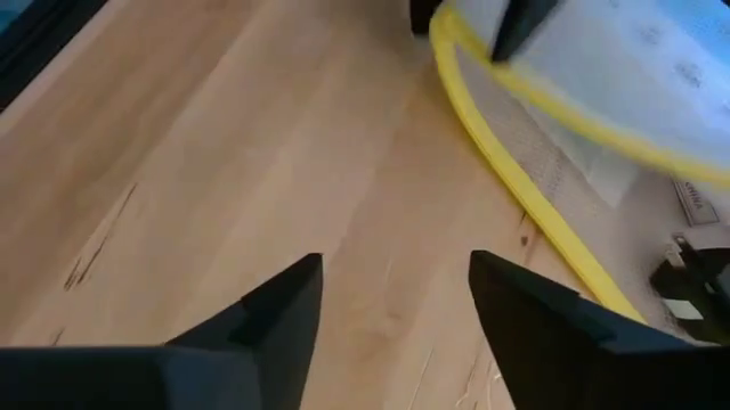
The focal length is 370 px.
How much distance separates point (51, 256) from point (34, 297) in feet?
0.049

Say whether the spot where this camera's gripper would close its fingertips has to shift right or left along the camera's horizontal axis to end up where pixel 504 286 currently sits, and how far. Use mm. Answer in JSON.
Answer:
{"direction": "right", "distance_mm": 21}

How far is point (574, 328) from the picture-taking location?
0.062m

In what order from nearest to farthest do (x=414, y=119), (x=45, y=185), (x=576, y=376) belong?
(x=576, y=376)
(x=45, y=185)
(x=414, y=119)

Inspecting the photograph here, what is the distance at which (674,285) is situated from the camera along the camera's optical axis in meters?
0.198

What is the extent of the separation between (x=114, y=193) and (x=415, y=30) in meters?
0.156

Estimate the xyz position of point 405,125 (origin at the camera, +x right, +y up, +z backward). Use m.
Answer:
(0.020, 0.041, -0.186)

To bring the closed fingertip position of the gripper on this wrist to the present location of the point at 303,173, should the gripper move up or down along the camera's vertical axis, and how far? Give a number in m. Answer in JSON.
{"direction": "up", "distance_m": 0.033}

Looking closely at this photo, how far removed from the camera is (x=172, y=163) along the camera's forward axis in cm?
15.3

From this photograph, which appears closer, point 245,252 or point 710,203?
point 245,252

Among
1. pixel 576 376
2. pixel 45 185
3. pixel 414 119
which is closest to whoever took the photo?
pixel 576 376

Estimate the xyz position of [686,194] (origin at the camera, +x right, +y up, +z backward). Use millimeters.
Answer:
(201, 7, -230)

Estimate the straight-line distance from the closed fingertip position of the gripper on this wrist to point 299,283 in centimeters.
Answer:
3.8

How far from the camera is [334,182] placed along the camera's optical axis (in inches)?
6.67

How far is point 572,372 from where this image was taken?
0.206ft

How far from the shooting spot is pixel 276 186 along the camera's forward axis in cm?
16.2

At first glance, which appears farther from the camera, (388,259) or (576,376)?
(388,259)

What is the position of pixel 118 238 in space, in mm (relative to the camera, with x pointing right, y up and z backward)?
(-96, -13, -141)

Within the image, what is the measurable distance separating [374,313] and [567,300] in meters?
0.100

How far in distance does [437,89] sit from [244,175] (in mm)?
109

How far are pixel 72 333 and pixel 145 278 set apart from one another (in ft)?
0.094

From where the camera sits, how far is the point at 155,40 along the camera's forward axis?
162 mm

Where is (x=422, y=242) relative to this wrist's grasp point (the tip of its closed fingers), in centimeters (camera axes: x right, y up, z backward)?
(1.6, 0.1, -6.6)

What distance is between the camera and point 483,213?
0.614 feet

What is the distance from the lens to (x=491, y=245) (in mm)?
184

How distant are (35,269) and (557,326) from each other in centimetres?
16.8

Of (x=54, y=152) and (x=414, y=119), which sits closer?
(x=54, y=152)
